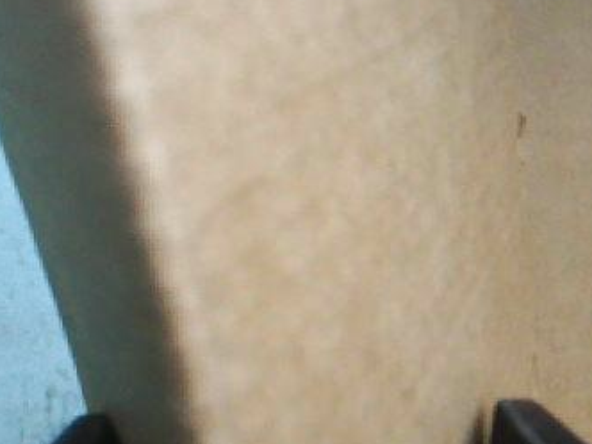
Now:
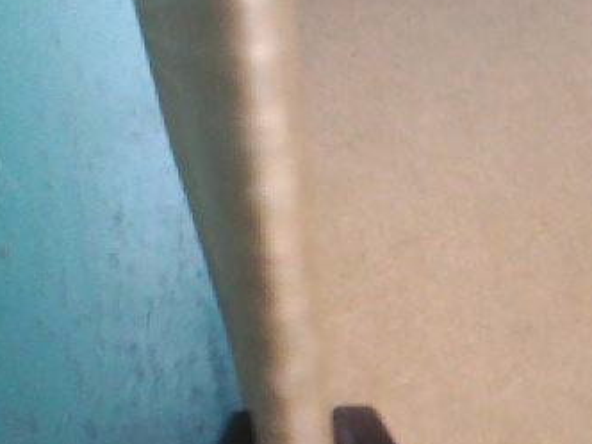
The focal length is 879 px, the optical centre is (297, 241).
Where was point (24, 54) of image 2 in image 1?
out of view
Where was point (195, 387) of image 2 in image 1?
out of view
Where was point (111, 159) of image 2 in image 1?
out of view
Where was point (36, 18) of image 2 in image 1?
out of view
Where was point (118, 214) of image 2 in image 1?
out of view
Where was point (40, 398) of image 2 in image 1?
out of view
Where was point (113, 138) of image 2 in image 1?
out of view
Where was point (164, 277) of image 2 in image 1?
out of view
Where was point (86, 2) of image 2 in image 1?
out of view
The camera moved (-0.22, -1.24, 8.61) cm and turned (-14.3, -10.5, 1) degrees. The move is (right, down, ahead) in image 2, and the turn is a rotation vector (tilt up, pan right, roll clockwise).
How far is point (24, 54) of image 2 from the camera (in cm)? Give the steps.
In image 1: out of view, so can't triangulate
Depth ≈ 33.2 cm
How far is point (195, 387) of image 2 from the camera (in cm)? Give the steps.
In image 1: out of view, so can't triangulate
Depth ≈ 29.4 cm
